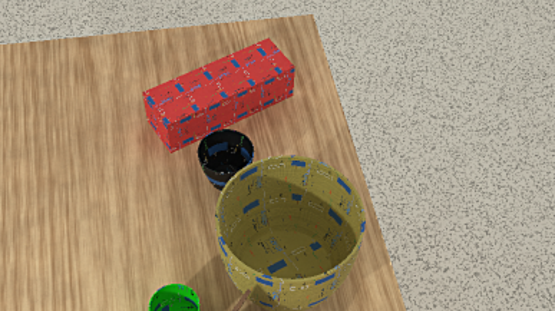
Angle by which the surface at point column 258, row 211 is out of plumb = 15°
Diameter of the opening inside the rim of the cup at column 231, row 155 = 0.083 metres
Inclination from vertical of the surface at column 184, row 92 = 90°
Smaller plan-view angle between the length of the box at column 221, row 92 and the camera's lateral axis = 33°
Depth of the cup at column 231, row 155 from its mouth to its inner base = 0.069 metres
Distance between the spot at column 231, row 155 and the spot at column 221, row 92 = 0.103 metres
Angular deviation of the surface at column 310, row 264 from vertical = 90°
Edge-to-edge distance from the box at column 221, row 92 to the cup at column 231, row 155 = 0.048 metres
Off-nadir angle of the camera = 37°
